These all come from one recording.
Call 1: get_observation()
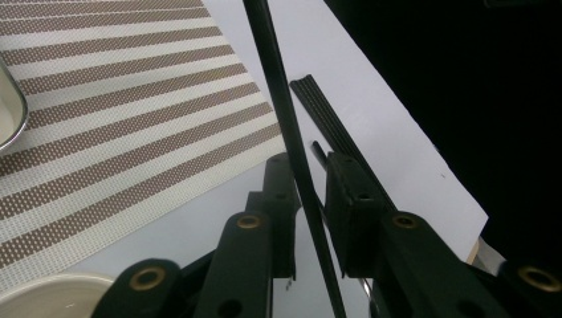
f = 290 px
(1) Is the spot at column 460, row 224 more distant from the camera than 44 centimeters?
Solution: no
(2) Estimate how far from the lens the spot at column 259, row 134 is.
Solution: 24.7 centimeters
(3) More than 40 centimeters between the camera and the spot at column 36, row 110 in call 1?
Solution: no
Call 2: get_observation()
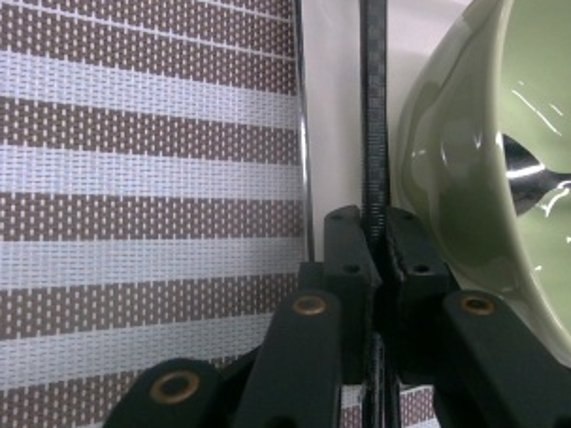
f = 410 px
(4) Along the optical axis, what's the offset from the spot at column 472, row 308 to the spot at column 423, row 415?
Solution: 7.2 centimeters
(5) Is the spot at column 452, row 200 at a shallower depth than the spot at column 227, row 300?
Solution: yes
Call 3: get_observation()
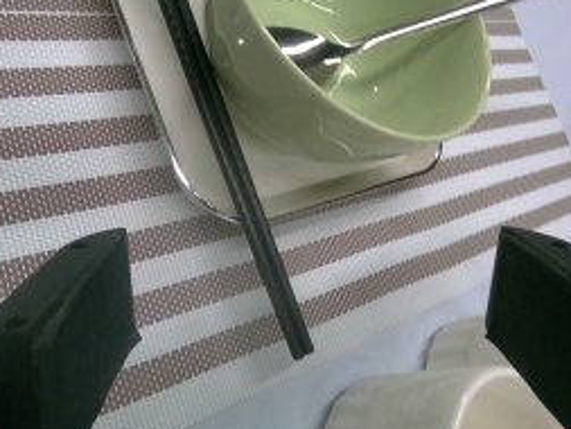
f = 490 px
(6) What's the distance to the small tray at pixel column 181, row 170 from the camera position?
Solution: 17.7 centimeters
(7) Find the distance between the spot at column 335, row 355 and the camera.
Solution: 20.7 centimeters
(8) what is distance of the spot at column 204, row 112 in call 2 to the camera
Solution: 12.0 centimeters
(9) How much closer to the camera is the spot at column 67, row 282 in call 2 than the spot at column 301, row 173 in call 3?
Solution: 11.7 centimeters
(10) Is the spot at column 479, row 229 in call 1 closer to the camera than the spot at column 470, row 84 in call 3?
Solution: no
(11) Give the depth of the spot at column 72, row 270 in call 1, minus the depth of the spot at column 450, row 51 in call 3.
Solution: -7.2 centimeters
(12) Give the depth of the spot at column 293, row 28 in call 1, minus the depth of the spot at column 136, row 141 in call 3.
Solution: 14.8 centimeters
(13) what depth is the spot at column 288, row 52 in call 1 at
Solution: 31.3 centimeters
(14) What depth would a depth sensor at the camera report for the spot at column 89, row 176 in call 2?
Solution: 10.9 centimeters
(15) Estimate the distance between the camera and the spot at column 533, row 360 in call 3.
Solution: 8.6 centimeters
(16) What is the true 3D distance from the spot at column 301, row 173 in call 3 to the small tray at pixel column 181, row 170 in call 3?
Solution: 6.4 centimeters
